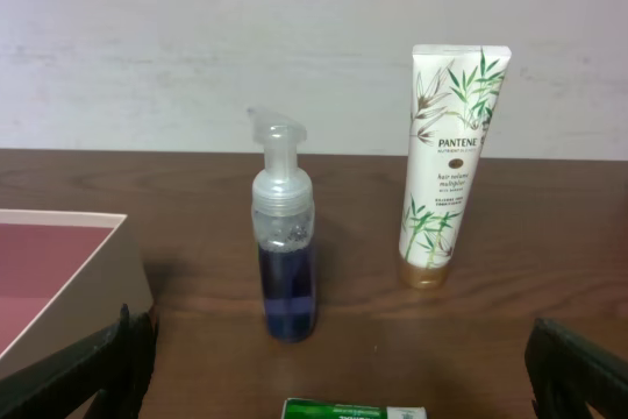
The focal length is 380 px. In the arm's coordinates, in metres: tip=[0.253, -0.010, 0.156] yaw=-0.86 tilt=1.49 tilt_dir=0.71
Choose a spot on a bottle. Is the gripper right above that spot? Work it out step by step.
Bottle: pixel (282, 184)
Where the gripper would land: below the image
Offset right in the image ~ -0.038 m
Offset up in the image ~ 0.155 m
Image right, in the arm's axes = (cos(yaw), sin(yaw)) = (cos(-0.86), sin(-0.86)) = (0.652, -0.758)
Image up, in the arm's axes = (-sin(yaw), cos(yaw)) = (0.758, 0.652)
Move = offset right * image right + offset up * image up = -0.038 * (0.652, -0.758) + 0.155 * (0.758, 0.652) = (0.093, 0.130) m
Goal = tip + move = (0.253, -0.010) + (0.093, 0.130) = (0.346, 0.120) m
Distance to move = sqrt(0.093**2 + 0.130**2) = 0.160 m
Lined up (within 0.02 m)? 0.160 >= 0.02, so no
